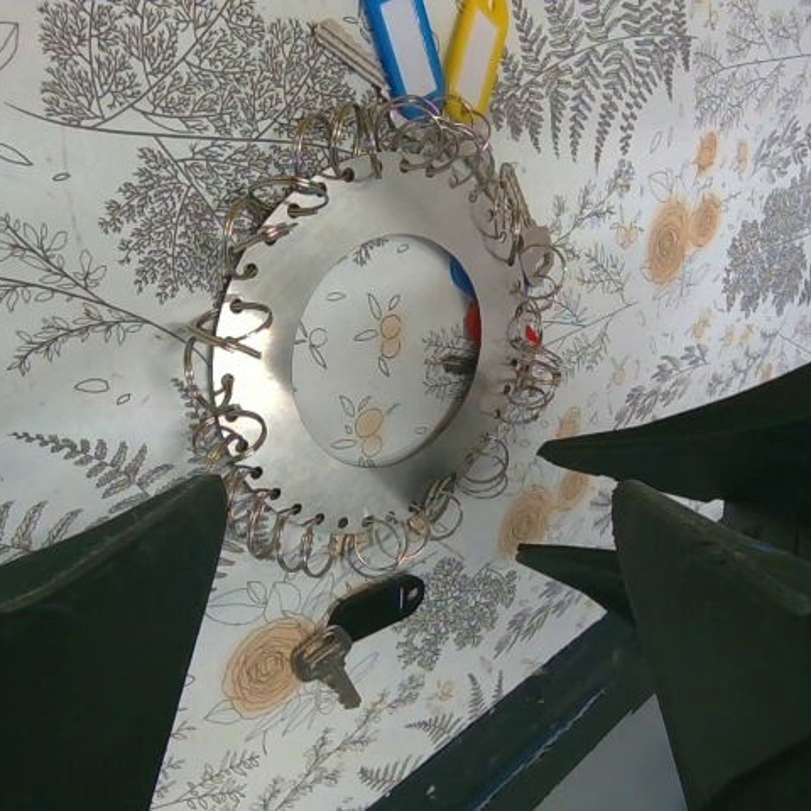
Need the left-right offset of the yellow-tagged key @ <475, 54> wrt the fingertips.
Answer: 19 mm right
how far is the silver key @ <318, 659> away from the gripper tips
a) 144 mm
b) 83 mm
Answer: a
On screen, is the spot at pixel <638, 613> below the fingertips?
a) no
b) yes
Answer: b
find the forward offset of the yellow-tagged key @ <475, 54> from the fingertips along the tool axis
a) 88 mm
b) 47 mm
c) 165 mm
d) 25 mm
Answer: c
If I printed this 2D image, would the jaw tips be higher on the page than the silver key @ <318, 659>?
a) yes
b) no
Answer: a
